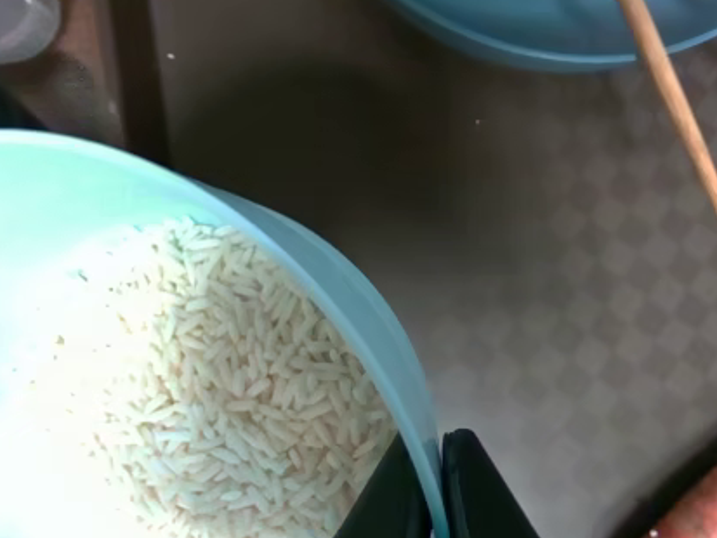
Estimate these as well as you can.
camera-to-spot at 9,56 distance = 21.9 centimeters
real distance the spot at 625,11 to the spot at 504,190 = 7.4 centimeters
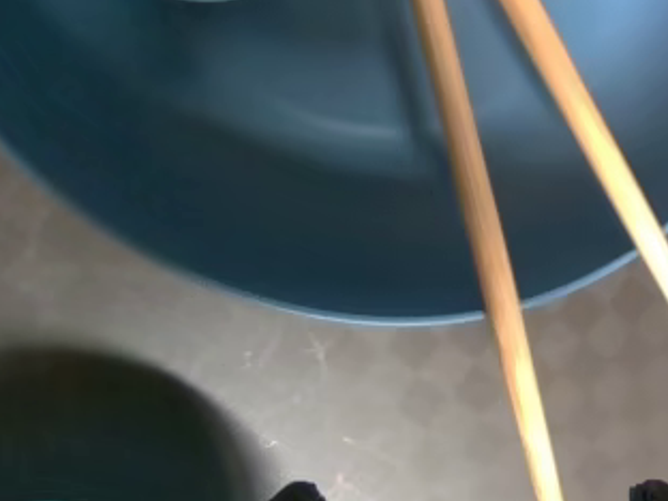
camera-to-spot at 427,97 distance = 18.7 centimeters
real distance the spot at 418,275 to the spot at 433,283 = 0.5 centimeters
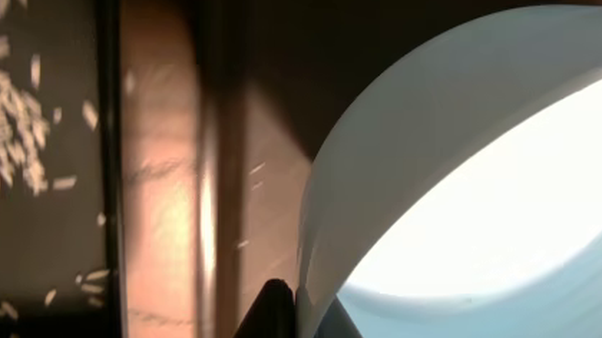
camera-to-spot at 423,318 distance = 14.0 centimeters
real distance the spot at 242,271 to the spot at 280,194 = 3.3 centimeters
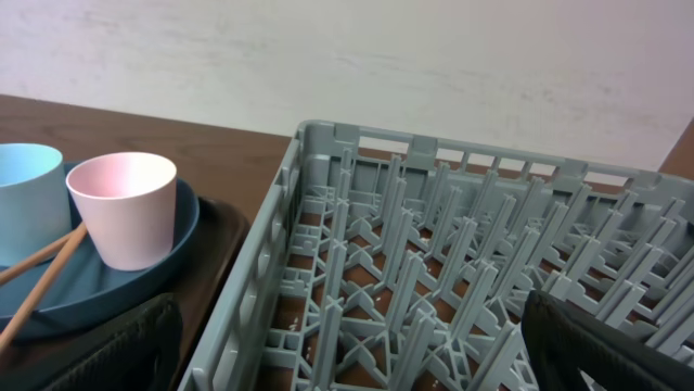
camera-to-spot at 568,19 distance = 49.1 centimeters
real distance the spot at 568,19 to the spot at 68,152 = 71.2 centimeters
